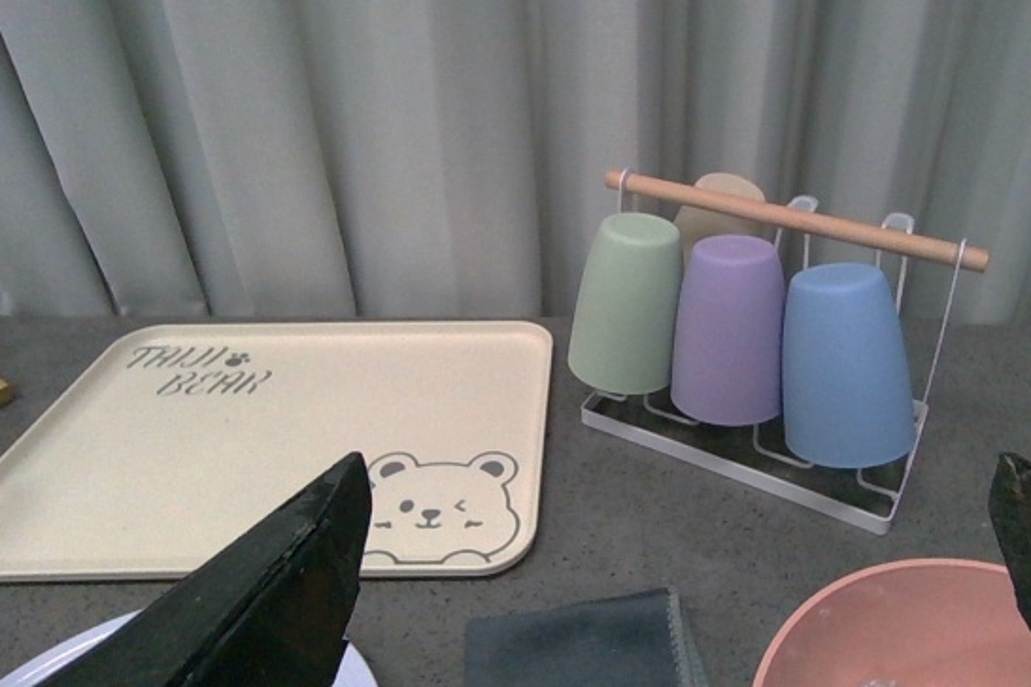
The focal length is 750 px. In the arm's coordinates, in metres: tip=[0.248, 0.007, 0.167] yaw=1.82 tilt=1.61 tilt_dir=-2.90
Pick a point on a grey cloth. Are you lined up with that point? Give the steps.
Grey cloth: at (601, 672)
Going straight down, the gripper lands: below the image
Offset right in the image ≈ -0.017 m
Offset up in the image ≈ 0.169 m
Image right, in the arm's axes = (cos(yaw), sin(yaw)) = (cos(1.82), sin(1.82)) = (-0.247, 0.969)
Image up, in the arm's axes = (-sin(yaw), cos(yaw)) = (-0.969, -0.247)
Move = offset right × image right + offset up × image up = -0.017 × (-0.247, 0.969) + 0.169 × (-0.969, -0.247) = (-0.160, -0.058) m
New position = tip + move = (0.248, 0.007) + (-0.160, -0.058) = (0.088, -0.051) m
Distance to move = √((-0.160)² + (-0.058)²) = 0.170 m
Lined up (within 0.02 m)? 0.170 ≥ 0.02, so no
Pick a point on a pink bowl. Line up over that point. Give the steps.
Pink bowl: at (933, 625)
Going straight down, the gripper lands: below the image
Offset right in the image ≈ 0.136 m
Offset up in the image ≈ 0.153 m
Image right, in the arm's axes = (cos(yaw), sin(yaw)) = (cos(1.82), sin(1.82)) = (-0.247, 0.969)
Image up, in the arm's axes = (-sin(yaw), cos(yaw)) = (-0.969, -0.247)
Move = offset right × image right + offset up × image up = 0.136 × (-0.247, 0.969) + 0.153 × (-0.969, -0.247) = (-0.182, 0.094) m
New position = tip + move = (0.248, 0.007) + (-0.182, 0.094) = (0.066, 0.101) m
Distance to move = √((-0.182)² + 0.094²) = 0.205 m
Already lined up (within 0.02 m)? 0.205 ≥ 0.02, so no
